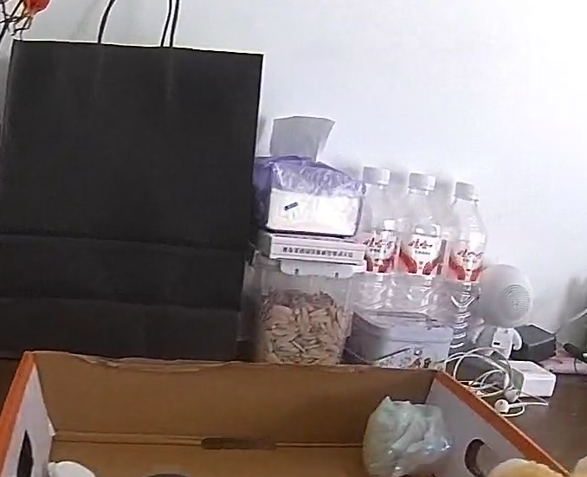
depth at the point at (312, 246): 24.9 inches.
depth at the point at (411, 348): 27.2 inches.
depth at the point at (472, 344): 32.5 inches.
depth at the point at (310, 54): 29.7 inches.
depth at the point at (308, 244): 24.8 inches.
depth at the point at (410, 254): 30.3 inches.
